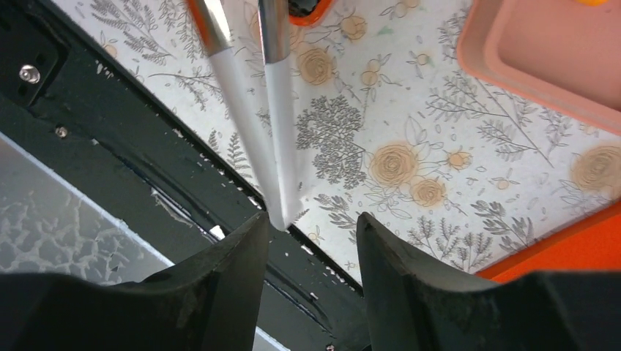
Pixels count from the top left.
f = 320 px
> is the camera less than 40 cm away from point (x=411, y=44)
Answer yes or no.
Yes
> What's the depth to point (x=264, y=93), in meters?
About 0.258 m
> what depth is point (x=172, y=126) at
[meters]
About 0.275 m
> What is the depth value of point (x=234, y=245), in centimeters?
About 10.0 cm
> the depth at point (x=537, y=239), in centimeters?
About 29.5 cm
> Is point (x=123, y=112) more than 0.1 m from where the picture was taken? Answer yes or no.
Yes
